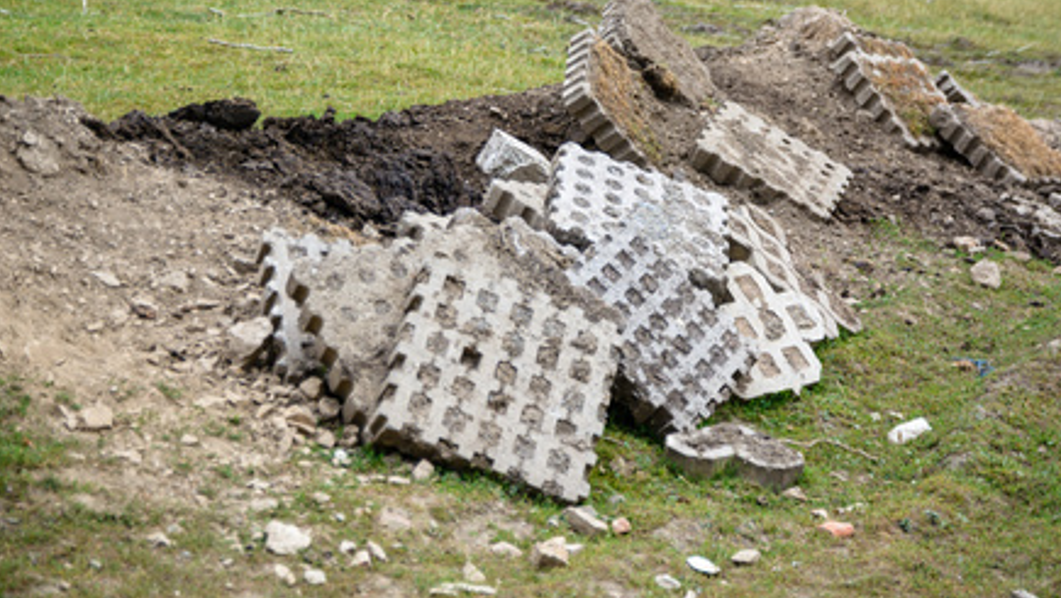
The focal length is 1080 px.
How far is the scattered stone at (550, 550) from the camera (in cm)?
543.0
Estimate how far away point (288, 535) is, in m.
5.113
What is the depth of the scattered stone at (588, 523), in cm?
588.3
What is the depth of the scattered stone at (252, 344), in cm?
644.1
